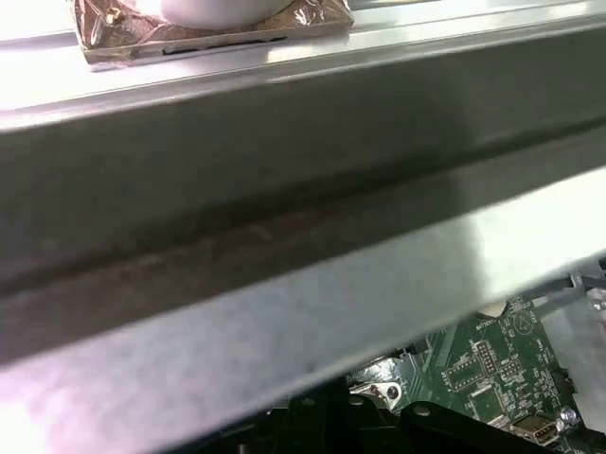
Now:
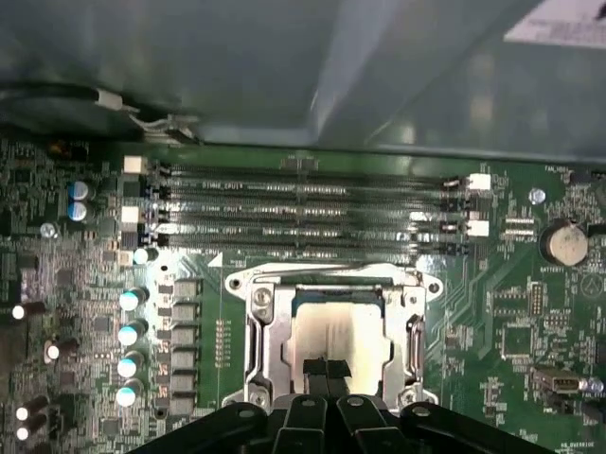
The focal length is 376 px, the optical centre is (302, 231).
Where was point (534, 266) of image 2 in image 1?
[470, 328]
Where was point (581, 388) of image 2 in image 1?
[560, 429]
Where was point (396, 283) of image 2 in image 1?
hidden
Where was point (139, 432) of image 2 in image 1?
out of view
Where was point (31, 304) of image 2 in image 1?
out of view
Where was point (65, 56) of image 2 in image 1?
out of view
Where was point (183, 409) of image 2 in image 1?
out of view
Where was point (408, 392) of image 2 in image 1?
out of view
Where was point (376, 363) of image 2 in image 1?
out of view
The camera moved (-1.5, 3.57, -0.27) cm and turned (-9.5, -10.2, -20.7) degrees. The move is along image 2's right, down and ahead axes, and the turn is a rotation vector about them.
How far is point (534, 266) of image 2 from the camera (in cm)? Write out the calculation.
Match in image 1: (470, 328)
Lens distortion: small
With the camera's turn undone = (470, 328) rotated by (9.5, 10.2, 20.7) degrees = (509, 338)
Shift in y = 338 − 266 = 72 px
Pixels from centre = 338 − 231 = 107 px
Depth = (focal length × move down − pixels from centre × move ahead) / shift = (376 × 3.57 − 107 × (-0.27)) / 72 = (1342.32 − (-28.89)) / 72 = 1371.21 / 72 = 19.0 cm
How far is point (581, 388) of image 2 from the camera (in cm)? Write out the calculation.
Match in image 1: (560, 429)
Lens distortion: small
With the camera's turn undone = (560, 429) rotated by (9.5, 10.2, 20.7) degrees = (555, 465)
Shift in y = 465 − 388 = 77 px
Pixels from centre = 465 − 231 = 234 px
Depth = (focal length × move down − pixels from centre × move ahead) / shift = (376 × 3.57 − 234 × (-0.27)) / 77 = (1342.32 − (-63.18)) / 77 = 1405.5 / 77 = 18.3 cm
